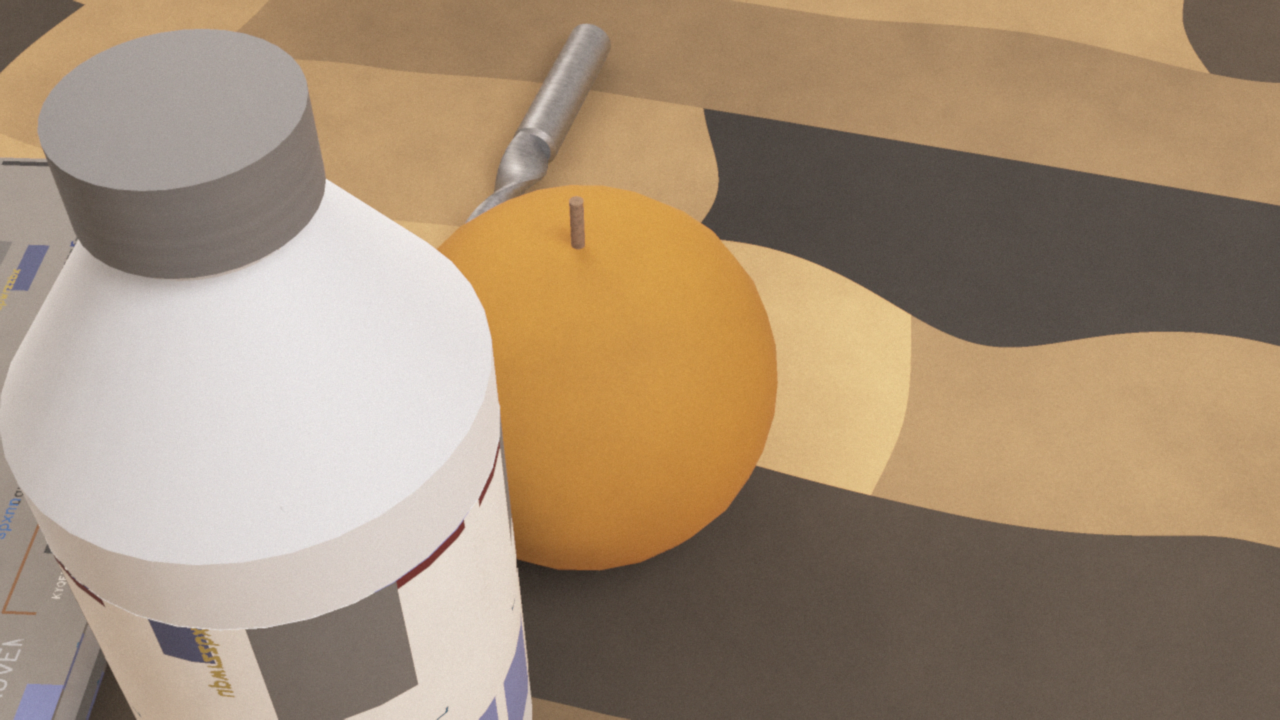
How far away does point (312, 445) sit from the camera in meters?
0.175

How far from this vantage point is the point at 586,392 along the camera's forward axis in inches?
9.70

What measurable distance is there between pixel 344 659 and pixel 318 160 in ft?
0.224

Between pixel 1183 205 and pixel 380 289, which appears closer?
pixel 380 289

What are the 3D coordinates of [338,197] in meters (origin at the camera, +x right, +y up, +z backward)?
(-0.038, 0.021, -0.184)

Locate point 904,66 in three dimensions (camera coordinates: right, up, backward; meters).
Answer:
(0.075, 0.083, -0.411)

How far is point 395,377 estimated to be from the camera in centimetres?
18.1

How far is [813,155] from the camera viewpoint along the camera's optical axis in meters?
0.384

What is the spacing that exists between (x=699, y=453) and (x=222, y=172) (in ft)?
0.390

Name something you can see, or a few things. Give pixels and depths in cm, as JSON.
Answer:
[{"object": "bottle", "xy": [259, 411], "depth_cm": 17.2}]

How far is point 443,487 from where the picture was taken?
0.616 feet

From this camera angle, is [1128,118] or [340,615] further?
[1128,118]

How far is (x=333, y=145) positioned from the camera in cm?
38.7

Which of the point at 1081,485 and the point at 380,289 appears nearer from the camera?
the point at 380,289

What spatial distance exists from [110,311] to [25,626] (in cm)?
12.3

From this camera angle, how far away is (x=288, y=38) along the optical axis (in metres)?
0.421

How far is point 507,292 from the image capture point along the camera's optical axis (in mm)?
253

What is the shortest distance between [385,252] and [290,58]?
1.10 inches
